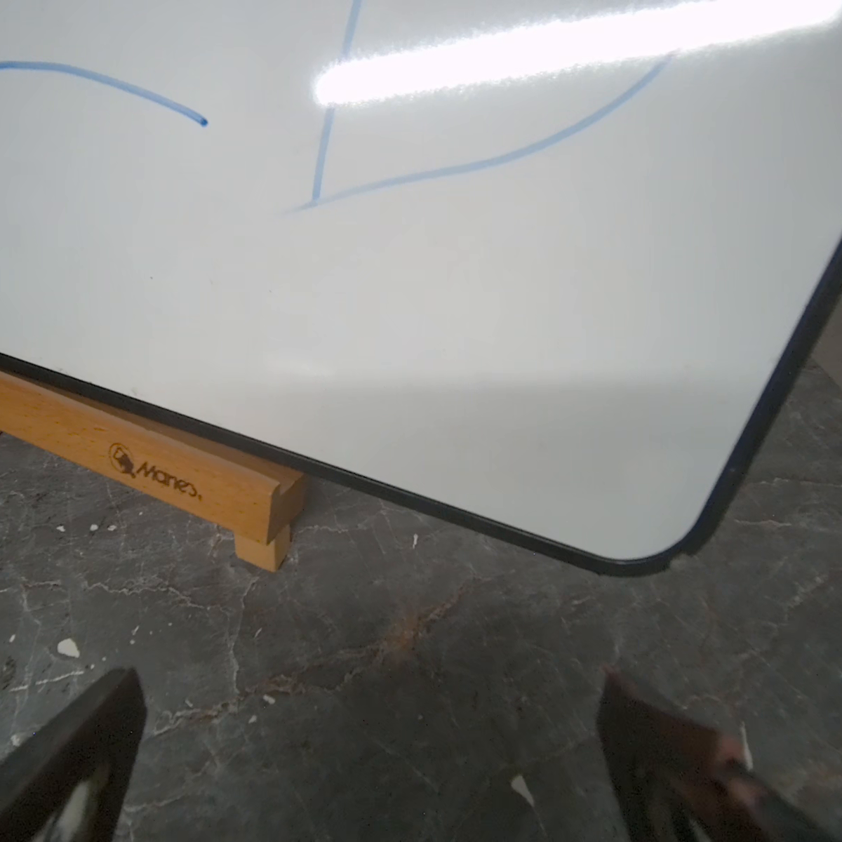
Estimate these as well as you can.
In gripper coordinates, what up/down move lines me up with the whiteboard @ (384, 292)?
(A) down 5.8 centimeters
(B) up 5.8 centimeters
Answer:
(B) up 5.8 centimeters
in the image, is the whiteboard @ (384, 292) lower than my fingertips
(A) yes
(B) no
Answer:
(B) no
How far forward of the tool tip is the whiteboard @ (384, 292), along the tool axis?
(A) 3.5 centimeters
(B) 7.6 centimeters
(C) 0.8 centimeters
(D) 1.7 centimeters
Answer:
(B) 7.6 centimeters
